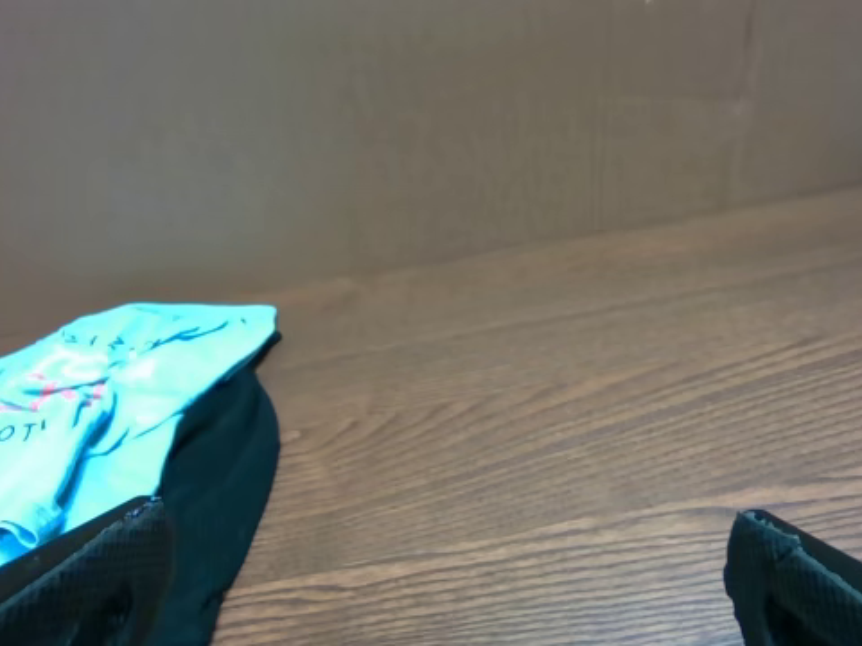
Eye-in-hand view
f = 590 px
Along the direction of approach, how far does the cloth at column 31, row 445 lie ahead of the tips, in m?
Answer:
0.239
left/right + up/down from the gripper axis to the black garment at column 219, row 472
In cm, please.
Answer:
14.6 left, 17.0 down
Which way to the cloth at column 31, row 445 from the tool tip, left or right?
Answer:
left
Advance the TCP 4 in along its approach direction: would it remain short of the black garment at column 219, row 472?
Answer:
Yes
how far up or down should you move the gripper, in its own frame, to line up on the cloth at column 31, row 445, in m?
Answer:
0.169 down
